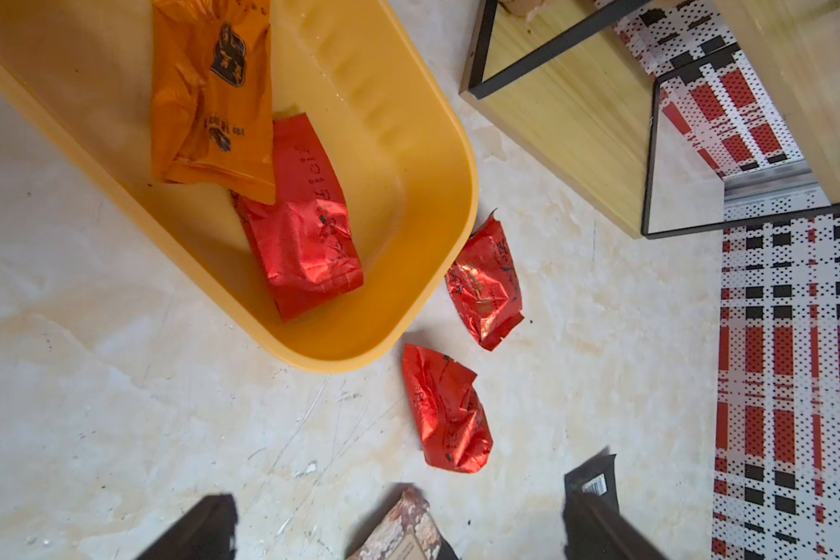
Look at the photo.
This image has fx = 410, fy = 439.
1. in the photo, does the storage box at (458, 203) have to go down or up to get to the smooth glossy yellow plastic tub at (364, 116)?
up
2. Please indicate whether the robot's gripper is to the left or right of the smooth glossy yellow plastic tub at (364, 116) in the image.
right
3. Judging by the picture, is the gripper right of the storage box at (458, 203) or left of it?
left
